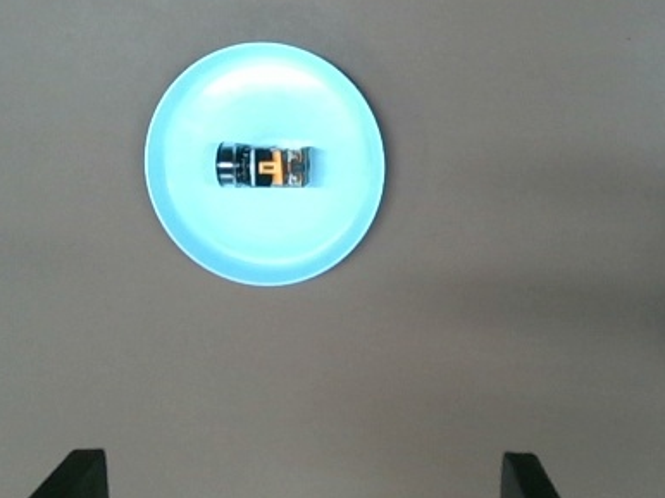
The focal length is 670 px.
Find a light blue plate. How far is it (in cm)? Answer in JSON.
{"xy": [255, 92], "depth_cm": 50.6}
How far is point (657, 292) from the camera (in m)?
0.522
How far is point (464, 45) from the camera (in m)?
0.495
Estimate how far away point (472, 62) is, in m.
0.497
